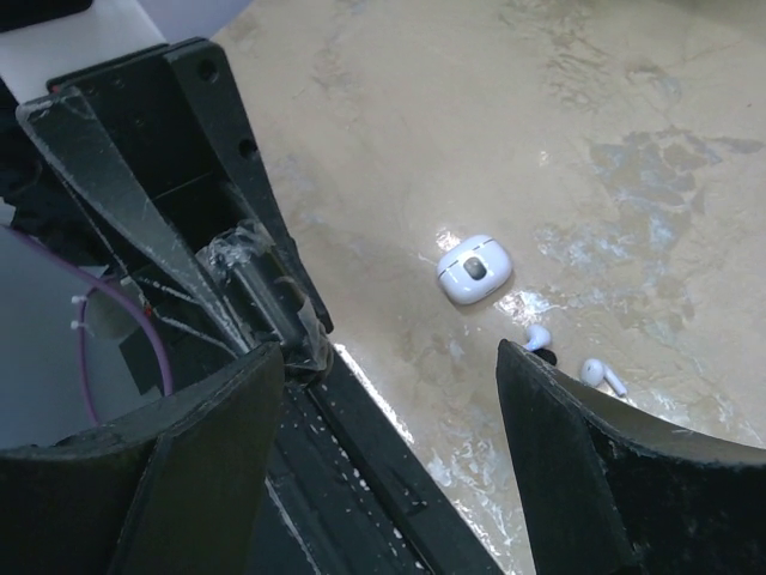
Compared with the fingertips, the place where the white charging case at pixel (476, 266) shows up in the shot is higher.
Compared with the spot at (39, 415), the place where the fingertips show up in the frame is higher.
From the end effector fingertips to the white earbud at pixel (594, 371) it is 21.2 cm.
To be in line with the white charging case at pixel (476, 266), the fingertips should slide 6.3 cm right.
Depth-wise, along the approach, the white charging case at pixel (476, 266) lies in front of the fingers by 15.7 cm.
